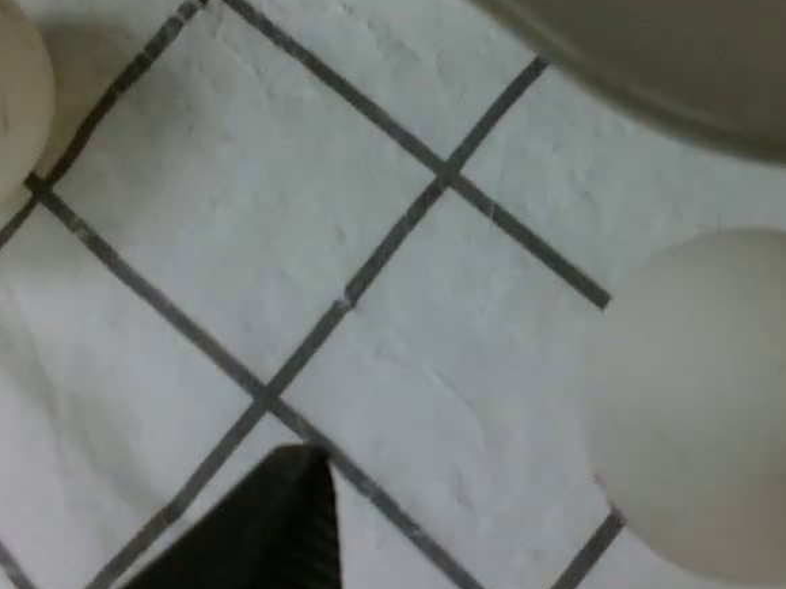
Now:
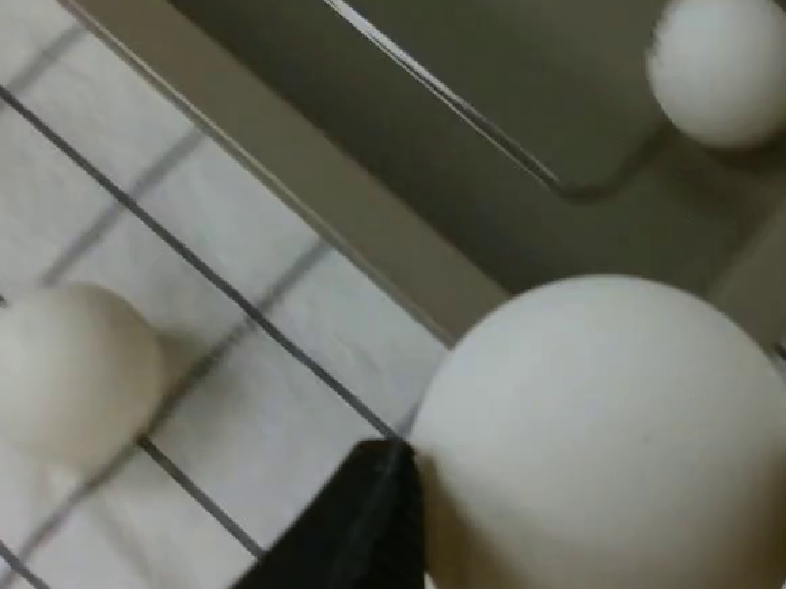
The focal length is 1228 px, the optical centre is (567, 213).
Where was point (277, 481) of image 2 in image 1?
[255, 245]
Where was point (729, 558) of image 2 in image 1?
moved
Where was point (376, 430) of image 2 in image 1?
[414, 158]
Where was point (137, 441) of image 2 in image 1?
[36, 192]
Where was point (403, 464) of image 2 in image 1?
on the gripper
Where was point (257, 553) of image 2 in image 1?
[226, 369]
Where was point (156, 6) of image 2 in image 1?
out of view
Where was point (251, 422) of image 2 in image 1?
[211, 157]
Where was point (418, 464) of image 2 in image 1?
on the gripper
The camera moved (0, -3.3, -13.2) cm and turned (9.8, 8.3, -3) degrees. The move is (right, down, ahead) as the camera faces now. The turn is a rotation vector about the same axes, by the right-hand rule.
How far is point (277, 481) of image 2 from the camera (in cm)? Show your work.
In image 1: (255, 245)
Lens distortion: small
With the camera's turn undone = (255, 245) rotated by (-9.8, -8.3, 3) degrees = (42, 443)
Parallax in x = 42 - 277 = -235 px
Pixels from centre = 42 - 567 = -525 px
Depth = (focal length × move right - pixels from centre × move ahead) / parallax = (1228 × 0 - (-525) × (-13.2)) / (-235) = (0 - 6930) / (-235) = -6930 / (-235) = 29.5 cm
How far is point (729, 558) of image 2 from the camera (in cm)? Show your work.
In image 1: it moved, so can't triangulate
Depth ≈ 10.8 cm
